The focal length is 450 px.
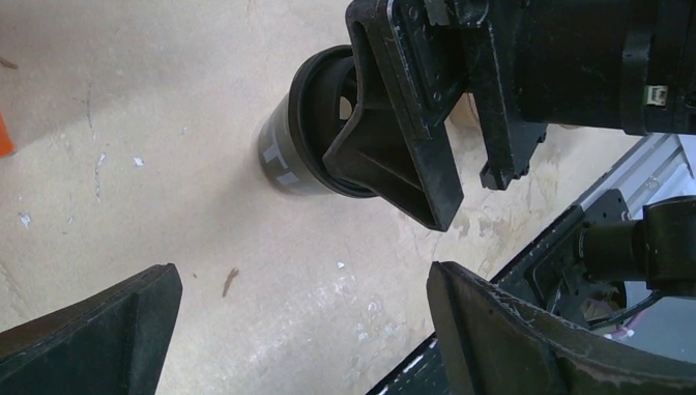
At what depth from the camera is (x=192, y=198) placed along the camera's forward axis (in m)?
0.30

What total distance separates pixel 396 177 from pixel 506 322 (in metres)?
0.11

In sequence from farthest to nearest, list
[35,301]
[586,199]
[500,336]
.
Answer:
1. [586,199]
2. [35,301]
3. [500,336]

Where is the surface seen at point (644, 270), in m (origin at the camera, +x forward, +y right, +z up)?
(0.431, 0.281, -0.069)

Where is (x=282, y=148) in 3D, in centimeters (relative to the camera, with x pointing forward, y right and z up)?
(26.5, -4.0, 2.9)

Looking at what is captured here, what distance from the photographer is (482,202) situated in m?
0.44

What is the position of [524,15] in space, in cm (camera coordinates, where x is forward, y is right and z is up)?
(14.4, 5.7, 5.8)

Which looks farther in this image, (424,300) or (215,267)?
(424,300)

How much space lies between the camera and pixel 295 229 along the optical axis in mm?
334

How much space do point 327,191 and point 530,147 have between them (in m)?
0.15

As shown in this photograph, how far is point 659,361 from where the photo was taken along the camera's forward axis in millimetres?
76

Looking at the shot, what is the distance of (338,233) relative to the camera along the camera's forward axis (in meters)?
0.35

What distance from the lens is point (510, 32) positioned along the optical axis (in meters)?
0.14

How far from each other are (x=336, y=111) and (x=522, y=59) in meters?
0.10

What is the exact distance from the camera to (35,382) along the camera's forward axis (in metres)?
0.07

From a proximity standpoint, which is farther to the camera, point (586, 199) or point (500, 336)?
point (586, 199)

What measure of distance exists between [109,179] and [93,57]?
79 millimetres

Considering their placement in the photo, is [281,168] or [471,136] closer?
[281,168]

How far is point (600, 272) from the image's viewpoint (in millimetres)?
473

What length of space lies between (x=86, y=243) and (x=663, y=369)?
0.922 ft

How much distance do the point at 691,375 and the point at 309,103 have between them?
204 mm

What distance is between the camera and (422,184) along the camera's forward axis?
0.554ft

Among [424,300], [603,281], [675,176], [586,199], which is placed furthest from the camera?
[675,176]
